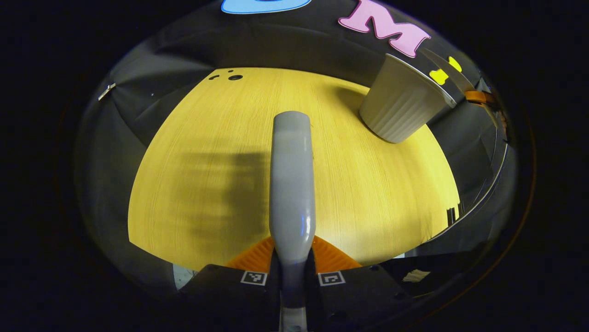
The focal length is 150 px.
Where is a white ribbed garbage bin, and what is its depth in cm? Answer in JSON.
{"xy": [400, 108], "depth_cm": 25.0}
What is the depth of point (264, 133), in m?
0.303
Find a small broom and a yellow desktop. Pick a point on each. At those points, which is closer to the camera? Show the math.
Small broom: at (292, 184), depth ≈ 11.2 cm
Yellow desktop: at (207, 157), depth ≈ 25.4 cm
Compare the depths: 11.2 < 25.4
Closer: small broom
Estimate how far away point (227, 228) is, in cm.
19.8
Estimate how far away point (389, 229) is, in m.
0.240
